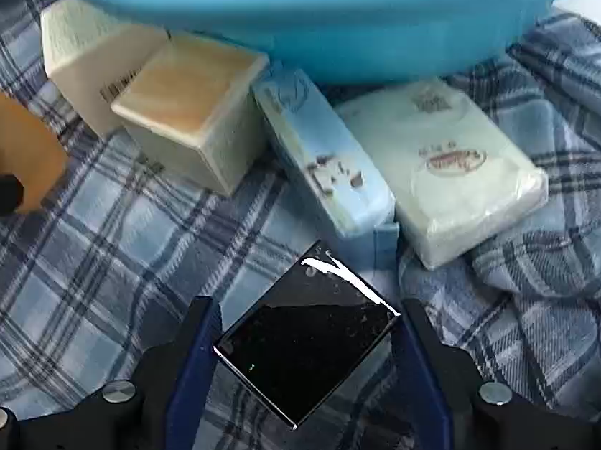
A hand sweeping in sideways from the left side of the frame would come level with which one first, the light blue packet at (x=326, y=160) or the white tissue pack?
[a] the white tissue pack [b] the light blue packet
[b] the light blue packet
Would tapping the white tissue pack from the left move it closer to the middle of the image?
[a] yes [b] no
[b] no
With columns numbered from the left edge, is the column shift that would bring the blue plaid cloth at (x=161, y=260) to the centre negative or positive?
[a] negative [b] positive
[b] positive
